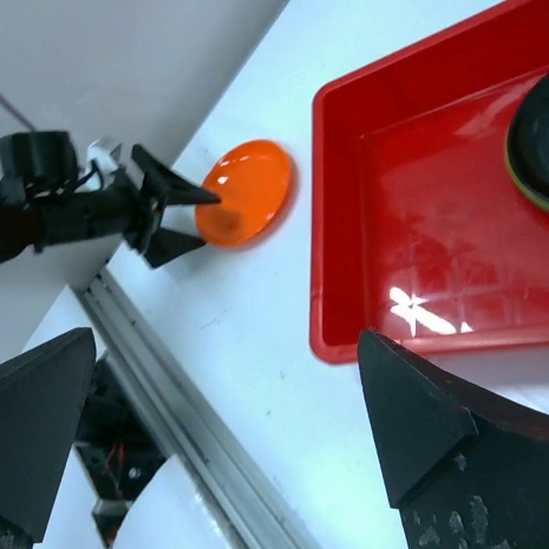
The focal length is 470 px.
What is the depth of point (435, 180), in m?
0.444
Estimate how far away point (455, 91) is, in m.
0.447
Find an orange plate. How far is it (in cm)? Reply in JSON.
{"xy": [247, 193], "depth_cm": 60.0}
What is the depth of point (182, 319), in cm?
59.6
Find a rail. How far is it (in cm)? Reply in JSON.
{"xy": [196, 425], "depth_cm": 52.5}
